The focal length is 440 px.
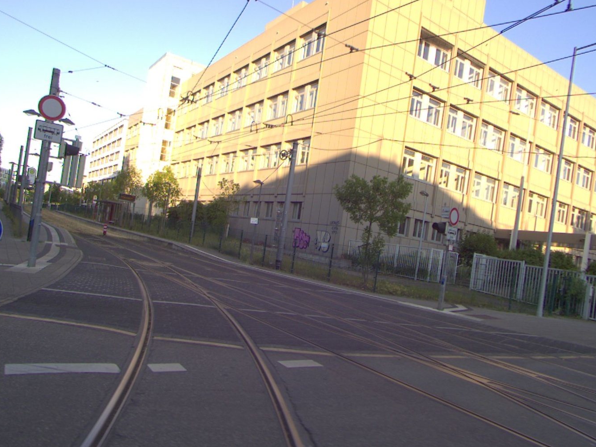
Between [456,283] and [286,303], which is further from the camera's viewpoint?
[456,283]

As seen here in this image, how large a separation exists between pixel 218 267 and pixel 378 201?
8025 mm

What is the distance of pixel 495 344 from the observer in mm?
10211

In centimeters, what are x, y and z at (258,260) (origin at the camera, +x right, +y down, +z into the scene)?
(-241, 216, 2609)

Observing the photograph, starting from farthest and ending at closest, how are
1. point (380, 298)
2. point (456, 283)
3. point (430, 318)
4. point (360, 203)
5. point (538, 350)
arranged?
point (456, 283) → point (360, 203) → point (380, 298) → point (430, 318) → point (538, 350)

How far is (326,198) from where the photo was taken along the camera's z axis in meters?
33.8

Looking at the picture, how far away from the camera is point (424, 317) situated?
1312 cm

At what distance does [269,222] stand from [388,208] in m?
21.5

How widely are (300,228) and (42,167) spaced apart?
2181cm

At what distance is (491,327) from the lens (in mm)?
13074

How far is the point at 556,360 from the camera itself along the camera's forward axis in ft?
30.1

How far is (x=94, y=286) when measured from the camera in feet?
30.1

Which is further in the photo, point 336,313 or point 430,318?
point 430,318

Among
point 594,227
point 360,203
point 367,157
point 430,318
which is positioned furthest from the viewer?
point 594,227

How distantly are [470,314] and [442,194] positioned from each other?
2457cm

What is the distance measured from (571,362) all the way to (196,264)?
1507cm

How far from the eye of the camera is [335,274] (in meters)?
20.3

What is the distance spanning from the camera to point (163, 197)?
43.0 m

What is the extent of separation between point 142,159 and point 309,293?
195 ft

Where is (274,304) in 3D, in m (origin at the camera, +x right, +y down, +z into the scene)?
(-0.59, 1.95, 10.90)

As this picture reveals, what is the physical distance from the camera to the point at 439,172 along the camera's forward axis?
124 ft

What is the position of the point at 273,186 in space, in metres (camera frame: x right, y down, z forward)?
(-2.30, -3.25, 40.59)
